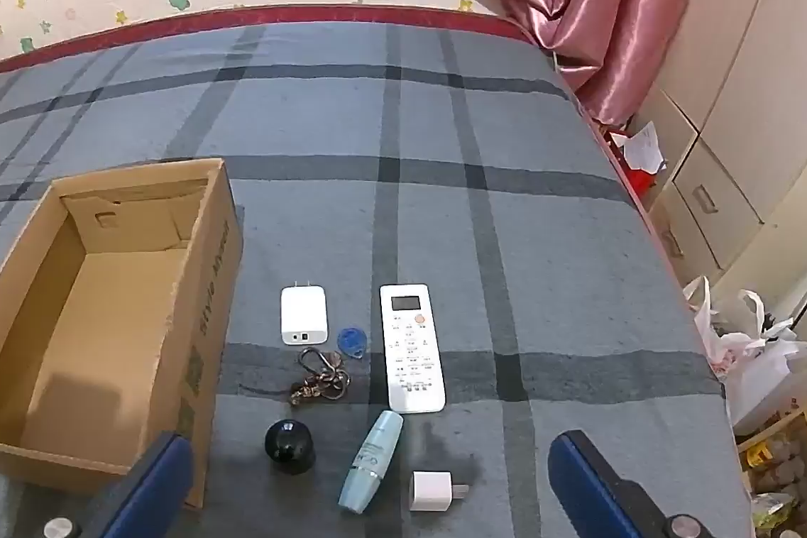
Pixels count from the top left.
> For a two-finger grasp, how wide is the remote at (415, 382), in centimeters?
about 4.8 cm
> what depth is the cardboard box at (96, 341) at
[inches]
about 15.3 in
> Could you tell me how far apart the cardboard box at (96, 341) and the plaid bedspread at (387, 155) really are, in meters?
about 0.436 m
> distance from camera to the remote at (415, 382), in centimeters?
about 36.6 cm
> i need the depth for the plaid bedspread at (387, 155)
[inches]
about 22.7 in
